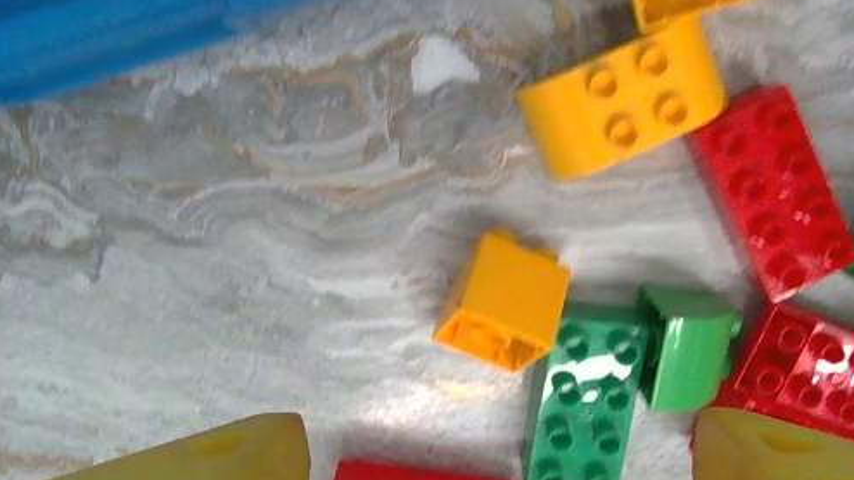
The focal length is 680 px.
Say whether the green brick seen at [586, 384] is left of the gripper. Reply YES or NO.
NO
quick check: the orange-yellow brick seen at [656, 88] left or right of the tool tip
Right
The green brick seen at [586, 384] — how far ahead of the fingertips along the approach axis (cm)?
Roughly 10.4cm
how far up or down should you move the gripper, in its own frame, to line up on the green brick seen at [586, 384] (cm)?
7.9cm down
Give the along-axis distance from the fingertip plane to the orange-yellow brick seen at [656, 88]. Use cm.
Roughly 12.8cm
